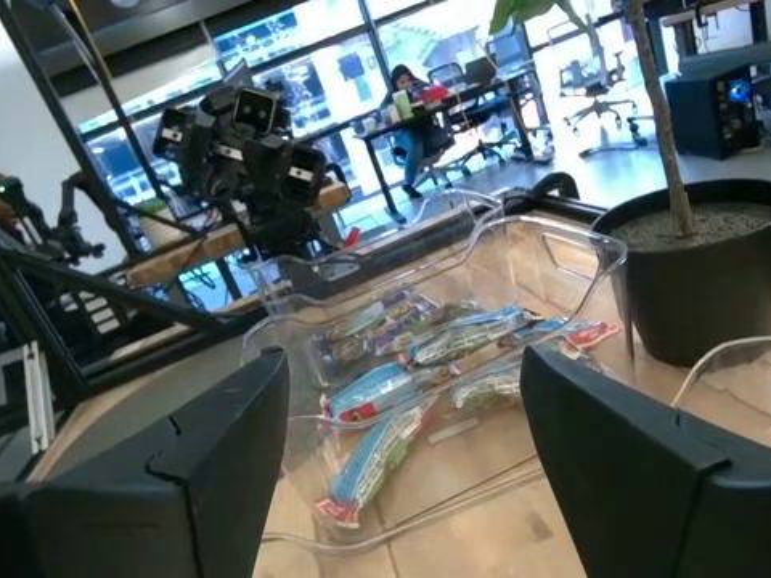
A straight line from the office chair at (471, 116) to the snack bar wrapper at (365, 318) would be 443.1 cm long.
